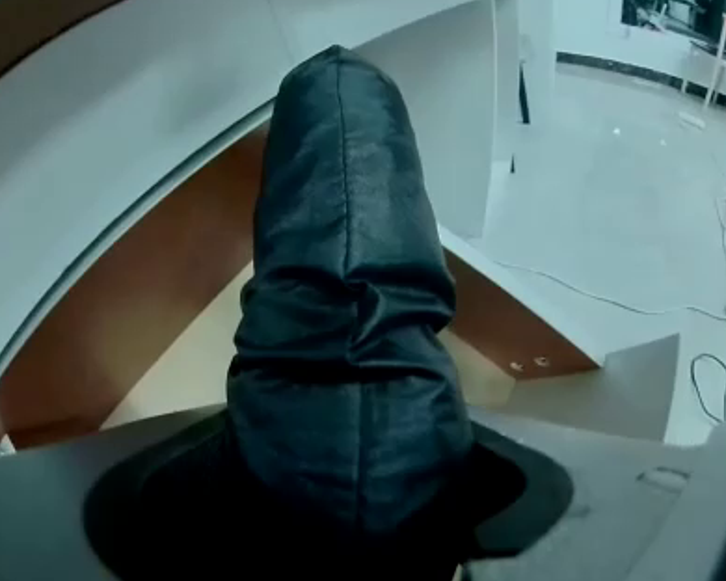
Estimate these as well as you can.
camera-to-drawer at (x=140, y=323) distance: 16cm
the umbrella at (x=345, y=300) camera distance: 9cm
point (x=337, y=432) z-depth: 7cm
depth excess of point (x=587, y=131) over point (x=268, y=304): 96cm
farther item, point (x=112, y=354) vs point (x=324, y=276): point (x=112, y=354)
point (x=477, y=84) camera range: 49cm
